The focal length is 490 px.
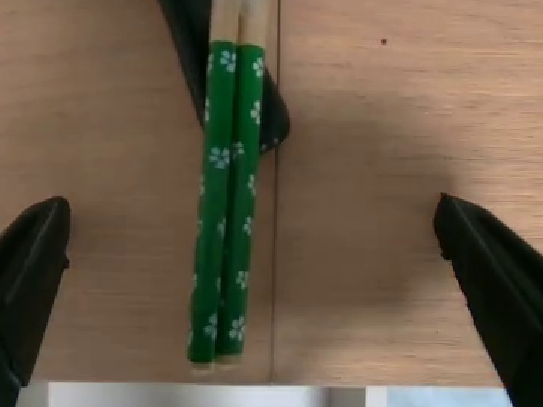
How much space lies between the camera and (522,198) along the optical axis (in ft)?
0.489

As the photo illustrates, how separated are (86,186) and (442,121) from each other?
10.5 cm

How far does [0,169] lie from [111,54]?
0.047 meters

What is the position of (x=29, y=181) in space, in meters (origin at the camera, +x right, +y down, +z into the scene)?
(-0.071, -0.006, 0.137)

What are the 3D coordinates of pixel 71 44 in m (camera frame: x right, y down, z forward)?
(-0.057, -0.046, 0.136)

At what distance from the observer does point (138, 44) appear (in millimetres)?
138

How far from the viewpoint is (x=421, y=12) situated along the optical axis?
0.476 ft

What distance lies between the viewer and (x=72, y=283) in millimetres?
139

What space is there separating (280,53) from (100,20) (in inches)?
2.05

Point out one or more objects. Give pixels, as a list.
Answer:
- black utensil (189, 42)

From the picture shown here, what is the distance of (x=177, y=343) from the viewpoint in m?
0.142

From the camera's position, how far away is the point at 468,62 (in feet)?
0.482

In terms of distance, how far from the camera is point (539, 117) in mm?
149

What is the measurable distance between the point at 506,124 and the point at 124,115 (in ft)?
0.360

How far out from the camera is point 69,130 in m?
0.137
